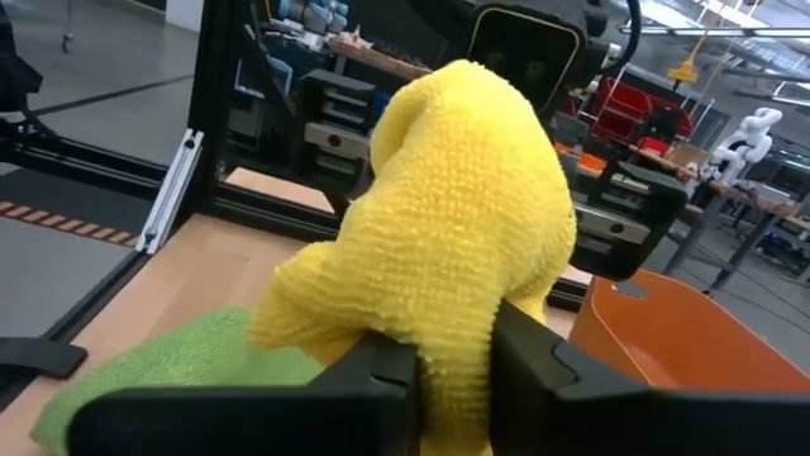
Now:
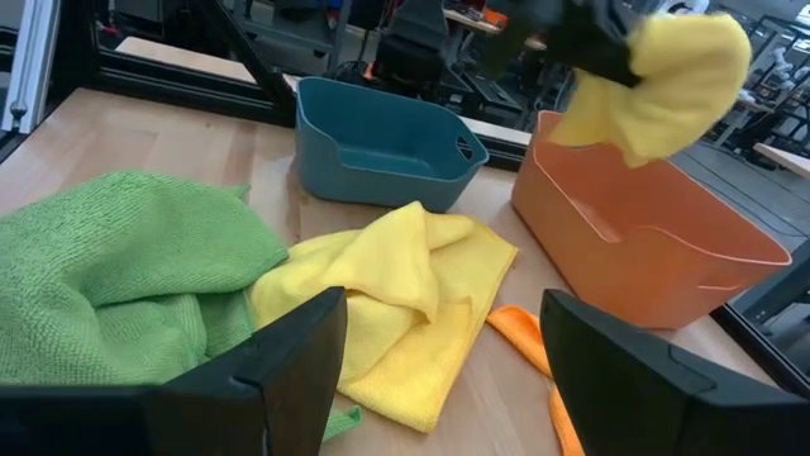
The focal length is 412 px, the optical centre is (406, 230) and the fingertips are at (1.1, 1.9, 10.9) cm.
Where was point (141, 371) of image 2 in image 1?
out of view
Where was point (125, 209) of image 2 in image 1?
[225, 346]
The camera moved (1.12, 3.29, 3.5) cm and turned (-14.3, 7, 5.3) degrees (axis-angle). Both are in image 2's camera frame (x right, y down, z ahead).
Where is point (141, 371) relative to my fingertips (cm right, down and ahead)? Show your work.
Match in image 1: out of view, so can't triangulate
Estimated depth ~ 18.3 cm
Right of the camera ~ -12.0 cm
Down from the camera ~ 6.4 cm
Offset = (right, down, depth) - fingertips = (-12.0, 6.4, 18.3) - (1.1, 1.9, 10.9) = (-13.1, 4.5, 7.4) cm
Would closing now pinch that exact spot? no
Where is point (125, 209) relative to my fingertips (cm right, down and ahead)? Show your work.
Match in image 1: (225, 346)
Lens distortion: small
Without the rotation = (225, 346) rotated by (14.3, -7, -5.3) degrees = (178, 263)
Disparity in y = 263 - 209 = 54 px
Pixels from centre = 263 - 230 = 33 px
Depth = (focal length * move down - pixels from centre * move ahead) / disparity = (412 * 3.29 - 33 * 3.5) / 54 = (1355.48 - 115.5) / 54 = 1239.98 / 54 = 23.0 cm
Right of the camera ~ -15.9 cm
Down from the camera ~ -1.2 cm
Offset = (right, down, depth) - fingertips = (-15.9, -1.2, 23.0) - (1.1, 1.9, 10.9) = (-17.0, -3.1, 12.1) cm
Would closing now pinch that exact spot? no
